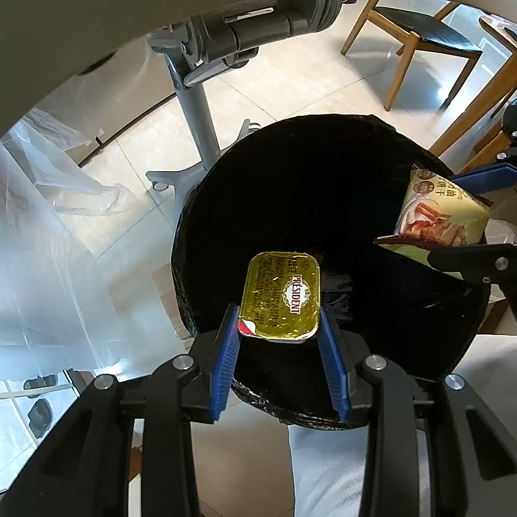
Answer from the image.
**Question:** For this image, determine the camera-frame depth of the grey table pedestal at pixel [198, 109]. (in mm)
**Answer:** 488 mm.

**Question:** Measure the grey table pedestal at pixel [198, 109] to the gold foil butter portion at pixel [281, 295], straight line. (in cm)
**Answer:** 51.3 cm.

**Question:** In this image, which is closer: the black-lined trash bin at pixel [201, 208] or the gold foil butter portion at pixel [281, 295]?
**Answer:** The gold foil butter portion.

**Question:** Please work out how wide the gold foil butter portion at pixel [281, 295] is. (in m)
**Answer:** 0.035 m.

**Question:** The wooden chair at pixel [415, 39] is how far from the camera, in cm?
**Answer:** 66.6 cm.

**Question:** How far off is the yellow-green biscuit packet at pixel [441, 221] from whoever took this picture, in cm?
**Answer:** 11.8 cm.

